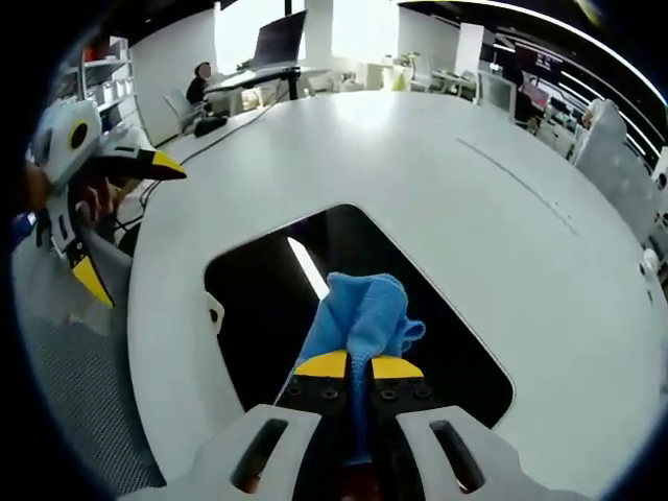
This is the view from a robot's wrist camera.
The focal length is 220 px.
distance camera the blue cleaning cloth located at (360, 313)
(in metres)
0.12
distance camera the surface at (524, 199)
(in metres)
0.25
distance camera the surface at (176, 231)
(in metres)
0.20
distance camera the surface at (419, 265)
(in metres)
0.18
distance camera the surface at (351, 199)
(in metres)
0.23
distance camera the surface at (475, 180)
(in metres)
0.27
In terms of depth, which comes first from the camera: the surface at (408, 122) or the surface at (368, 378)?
surface at (368, 378)
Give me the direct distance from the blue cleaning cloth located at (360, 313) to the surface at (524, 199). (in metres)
0.32
